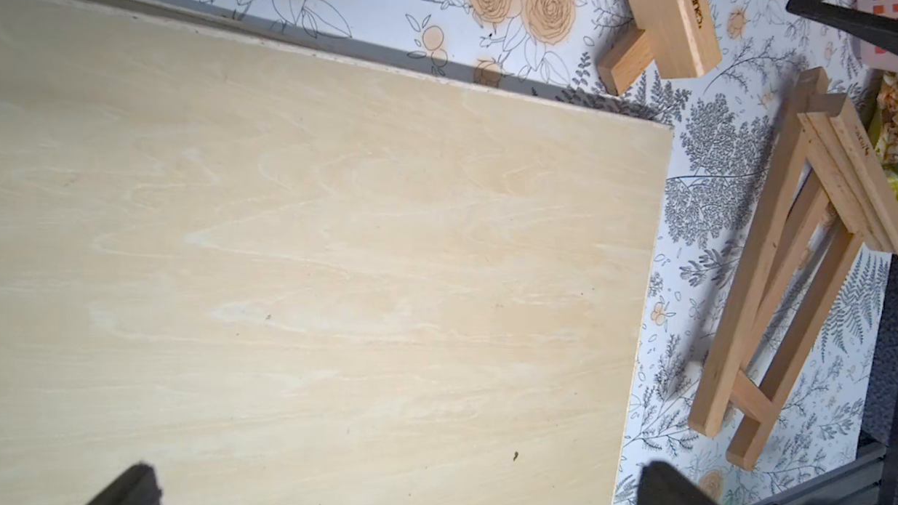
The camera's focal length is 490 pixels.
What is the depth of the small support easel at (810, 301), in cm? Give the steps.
Actual size ≈ 24.0 cm
Opposite edges: (766, 443), (864, 128)
Size in pixels = √((864 - 766)² + (443 - 128)²) = 330 px
Depth = focal length × actual size / size in pixels = 490 × 24.0 / 330 = 35.6 cm
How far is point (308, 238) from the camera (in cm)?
22.6
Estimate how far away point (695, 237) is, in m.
0.373
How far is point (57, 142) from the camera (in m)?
0.181
